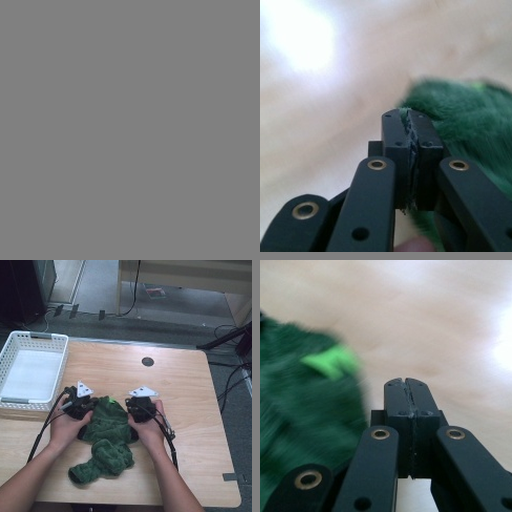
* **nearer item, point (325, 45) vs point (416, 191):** point (416, 191)
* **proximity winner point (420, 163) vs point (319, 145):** point (420, 163)
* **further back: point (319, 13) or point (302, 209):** point (319, 13)
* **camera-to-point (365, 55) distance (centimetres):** 23
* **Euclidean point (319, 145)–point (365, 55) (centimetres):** 10
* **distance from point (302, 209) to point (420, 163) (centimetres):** 4
